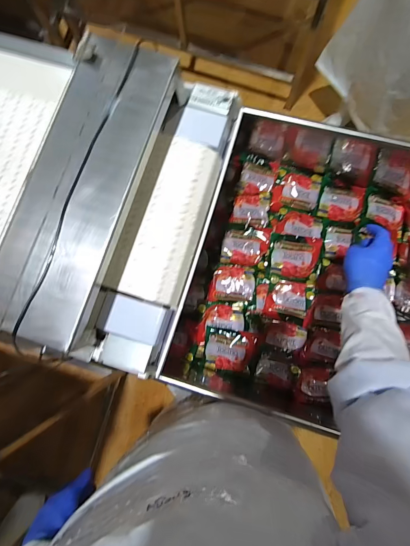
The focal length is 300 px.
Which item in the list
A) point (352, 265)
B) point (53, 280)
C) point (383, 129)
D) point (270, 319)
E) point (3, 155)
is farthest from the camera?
point (383, 129)

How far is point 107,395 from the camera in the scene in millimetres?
1196

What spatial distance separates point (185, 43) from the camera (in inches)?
50.34

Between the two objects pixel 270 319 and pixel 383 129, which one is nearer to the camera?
pixel 270 319

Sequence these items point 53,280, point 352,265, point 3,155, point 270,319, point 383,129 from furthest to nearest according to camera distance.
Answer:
point 383,129, point 270,319, point 3,155, point 352,265, point 53,280

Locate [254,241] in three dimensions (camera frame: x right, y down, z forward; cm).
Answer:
(14.6, -9.3, 88.4)

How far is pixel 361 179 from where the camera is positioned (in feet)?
2.897

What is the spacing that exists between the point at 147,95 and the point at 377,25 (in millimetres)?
833

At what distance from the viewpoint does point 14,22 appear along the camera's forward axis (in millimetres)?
1631

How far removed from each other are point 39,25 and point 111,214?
4.726 feet

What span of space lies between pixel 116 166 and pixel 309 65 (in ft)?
4.446

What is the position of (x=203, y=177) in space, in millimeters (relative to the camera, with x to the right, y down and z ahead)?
(-1, -178, 558)

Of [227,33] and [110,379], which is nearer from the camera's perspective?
[110,379]

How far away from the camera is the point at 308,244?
853 mm

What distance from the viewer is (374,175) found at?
0.875 metres

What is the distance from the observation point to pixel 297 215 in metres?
0.880

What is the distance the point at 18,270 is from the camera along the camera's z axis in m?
0.446

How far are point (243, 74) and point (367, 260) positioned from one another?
4.125ft

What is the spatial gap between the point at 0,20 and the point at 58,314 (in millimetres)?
1998

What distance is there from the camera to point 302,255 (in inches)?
33.59

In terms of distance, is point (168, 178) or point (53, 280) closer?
point (53, 280)

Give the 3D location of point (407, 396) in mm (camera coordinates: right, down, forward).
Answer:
(211, 129, 311)

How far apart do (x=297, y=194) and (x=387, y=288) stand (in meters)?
0.379
